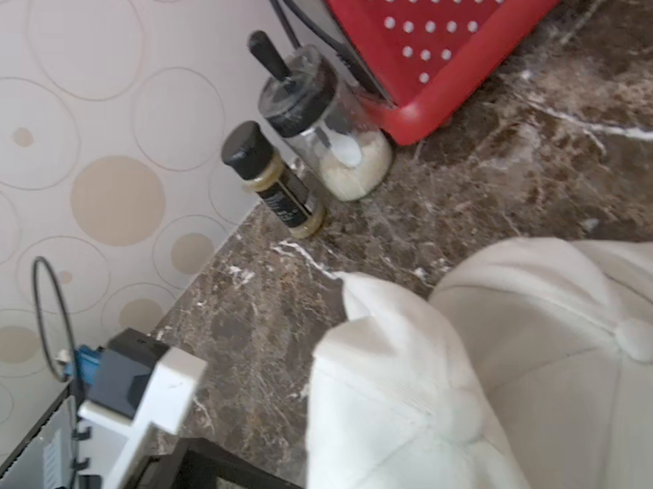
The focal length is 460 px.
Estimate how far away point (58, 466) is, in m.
0.562
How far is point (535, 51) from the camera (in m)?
0.347
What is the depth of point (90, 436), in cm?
22.9
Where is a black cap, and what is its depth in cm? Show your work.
Location: (246, 150)
Edges: (229, 133), (266, 165)
Size in pixels = sqrt((266 - 229)^2 + (165 - 133)^2) = 49 px
True size: about 3.9 cm
Depth = focal length * true size / size in pixels = 460 * 3.9 / 49 = 36.6 cm
